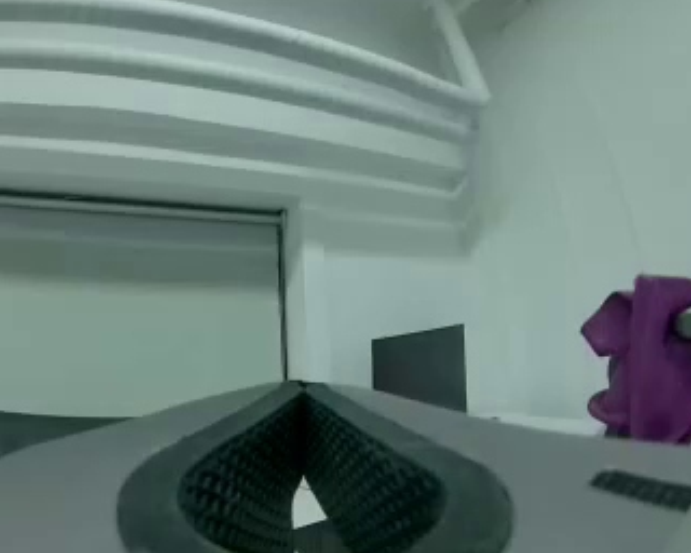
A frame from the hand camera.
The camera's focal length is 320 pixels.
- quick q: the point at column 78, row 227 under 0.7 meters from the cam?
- No.
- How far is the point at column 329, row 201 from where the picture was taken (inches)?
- 55.1 inches.
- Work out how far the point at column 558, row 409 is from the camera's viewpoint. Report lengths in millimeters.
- 1412 millimeters.
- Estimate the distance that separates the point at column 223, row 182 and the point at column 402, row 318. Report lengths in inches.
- 38.5 inches.
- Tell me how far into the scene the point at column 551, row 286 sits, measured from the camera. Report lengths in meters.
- 1.484 meters.
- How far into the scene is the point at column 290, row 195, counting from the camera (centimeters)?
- 128.8 centimeters.
